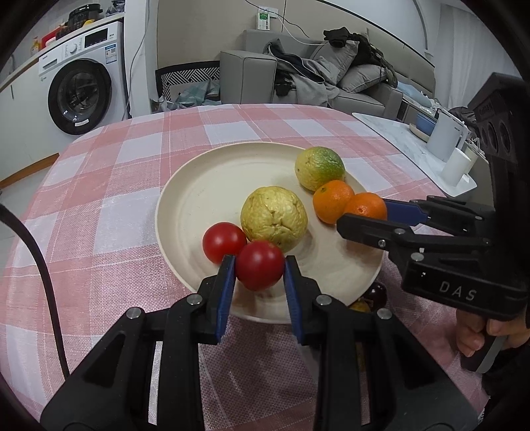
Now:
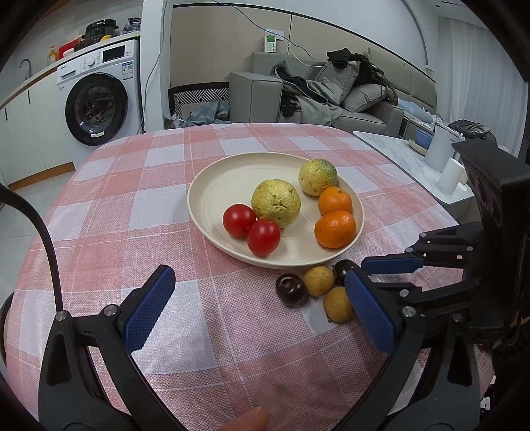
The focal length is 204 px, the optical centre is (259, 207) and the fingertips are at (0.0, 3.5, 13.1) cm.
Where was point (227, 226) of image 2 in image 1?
[208, 253]
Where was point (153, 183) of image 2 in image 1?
[123, 186]
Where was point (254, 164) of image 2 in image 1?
[245, 158]
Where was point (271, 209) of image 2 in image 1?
[268, 232]
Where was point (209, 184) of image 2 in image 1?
[188, 188]
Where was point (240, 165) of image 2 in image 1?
[227, 160]
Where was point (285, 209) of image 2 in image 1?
[288, 230]
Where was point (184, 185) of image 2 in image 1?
[158, 189]
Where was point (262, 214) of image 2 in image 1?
[255, 237]
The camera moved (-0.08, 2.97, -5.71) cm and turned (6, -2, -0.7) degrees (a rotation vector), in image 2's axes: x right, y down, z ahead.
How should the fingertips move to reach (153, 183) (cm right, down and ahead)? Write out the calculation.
In image 1: (123, 186)
Lens distortion: significant, but it mostly cancels in the depth
Without the rotation = (123, 186) rotated by (-6, 2, 0.7) degrees = (134, 206)
Parallax in y = 206 - 183 = 23 px
Pixels from centre = 206 - 207 = -1 px
Depth = (focal length × move down - pixels from centre × move ahead) / parallax = (204 × 2.97 - (-1) × (-5.71)) / 23 = (605.88 - 5.71) / 23 = 600.17 / 23 = 26.1 cm
Right of the camera ≈ -15.1 cm
Down from the camera ≈ -3.4 cm
From the fingertips = (right, down, depth) - fingertips = (-15.1, -3.4, 26.1) - (0.0, 3.5, 13.1) = (-15.1, -6.9, 13.0) cm
Between the fingers? no
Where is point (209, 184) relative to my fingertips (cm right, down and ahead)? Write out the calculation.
In image 1: (188, 188)
Lens distortion: small
Without the rotation = (188, 188) rotated by (-6, 2, 0.7) degrees = (196, 209)
Parallax in y = 209 - 184 = 25 px
Pixels from centre = 209 - 207 = 2 px
Depth = (focal length × move down - pixels from centre × move ahead) / parallax = (204 × 2.97 - 2 × (-5.71)) / 25 = (605.88 - (-11.42)) / 25 = 617.3 / 25 = 24.7 cm
Right of the camera ≈ -6.2 cm
Down from the camera ≈ -2.9 cm
From the fingertips = (right, down, depth) - fingertips = (-6.2, -2.9, 24.7) - (0.0, 3.5, 13.1) = (-6.2, -6.4, 11.6) cm
Between the fingers? no
